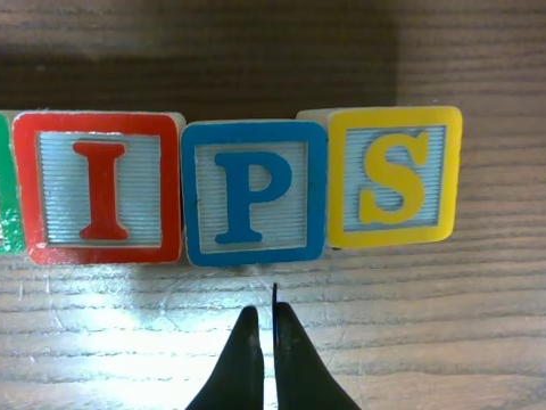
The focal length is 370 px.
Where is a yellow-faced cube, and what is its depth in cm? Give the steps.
Location: (396, 142)
Opposite edges: (379, 109), (382, 245)
Apparent size = √((382 − 379)² + (245 − 109)²) = 136 px
Real size ≈ 3.0 cm
Distance from the camera = focal length × real size ÷ apparent size = 370 × 3.0 ÷ 136 = 8.2 cm
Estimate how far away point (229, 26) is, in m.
0.096
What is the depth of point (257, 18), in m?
0.096
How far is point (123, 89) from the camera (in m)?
0.096
